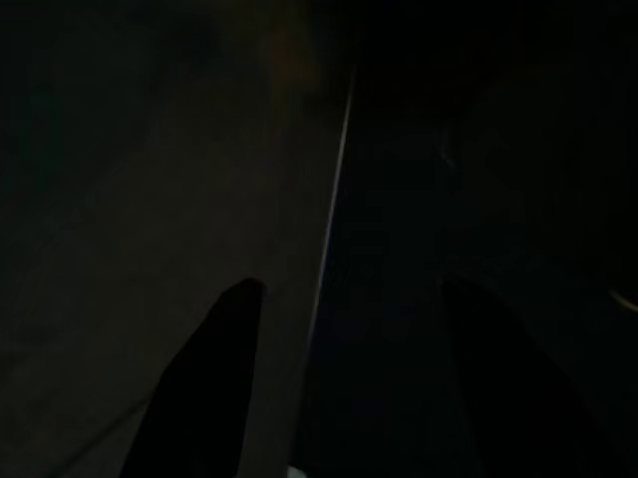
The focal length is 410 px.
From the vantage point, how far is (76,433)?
0.755ft

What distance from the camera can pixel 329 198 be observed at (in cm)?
74.9

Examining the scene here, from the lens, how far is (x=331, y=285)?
0.77m

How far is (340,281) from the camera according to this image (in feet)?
2.50

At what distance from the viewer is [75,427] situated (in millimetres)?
230

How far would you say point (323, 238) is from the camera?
755 mm

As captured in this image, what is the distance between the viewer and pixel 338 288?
76.7 cm

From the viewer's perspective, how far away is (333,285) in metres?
0.77

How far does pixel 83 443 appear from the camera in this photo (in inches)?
9.32
